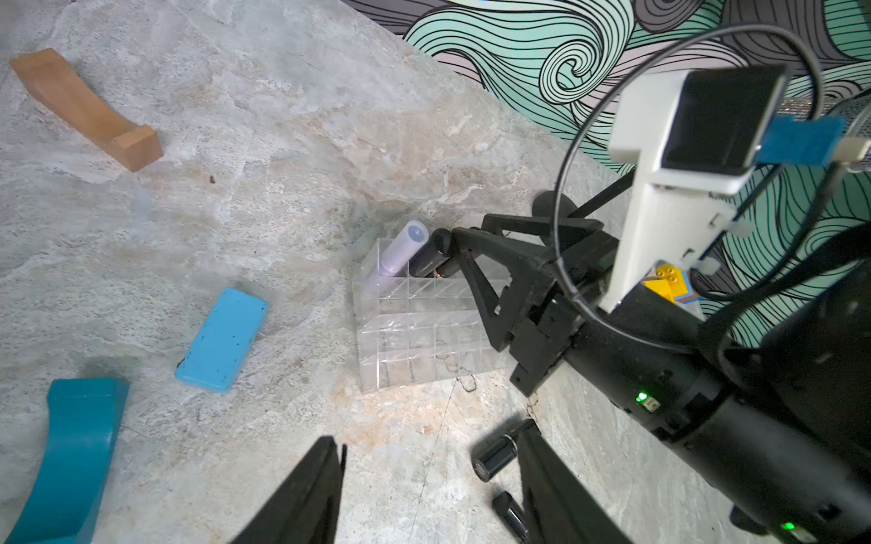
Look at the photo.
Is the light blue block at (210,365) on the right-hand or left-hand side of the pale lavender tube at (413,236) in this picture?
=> Left
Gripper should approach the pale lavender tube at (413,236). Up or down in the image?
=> Up
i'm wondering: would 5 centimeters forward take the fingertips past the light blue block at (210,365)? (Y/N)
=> N
